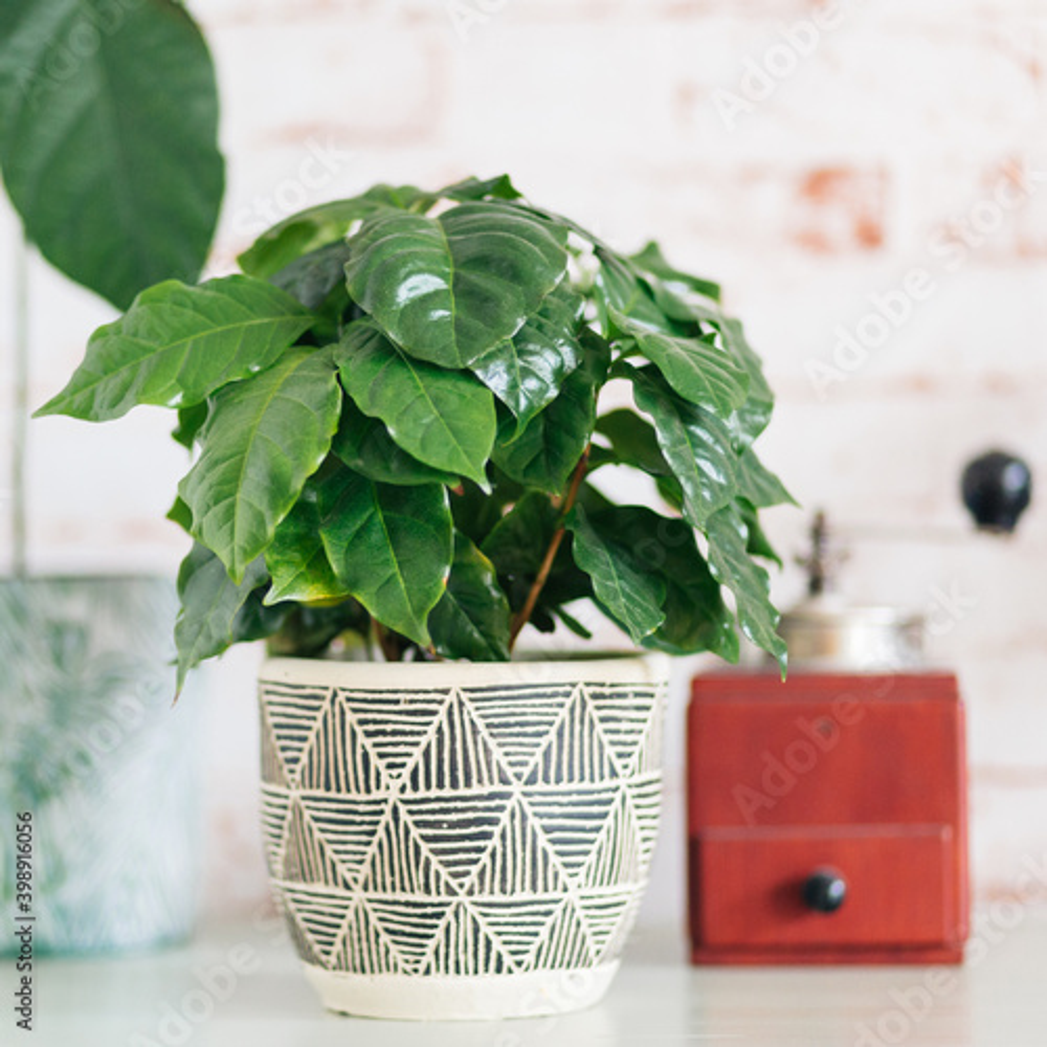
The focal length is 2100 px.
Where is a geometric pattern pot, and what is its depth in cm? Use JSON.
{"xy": [461, 828], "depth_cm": 69.3}
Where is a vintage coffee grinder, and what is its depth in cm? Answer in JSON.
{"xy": [838, 780], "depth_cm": 79.6}
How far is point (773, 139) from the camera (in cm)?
94.3
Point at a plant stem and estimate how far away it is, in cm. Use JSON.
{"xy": [19, 405], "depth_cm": 92.3}
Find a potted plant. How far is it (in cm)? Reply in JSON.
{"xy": [444, 560], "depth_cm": 65.2}
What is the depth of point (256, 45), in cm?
96.5
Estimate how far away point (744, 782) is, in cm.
80.1
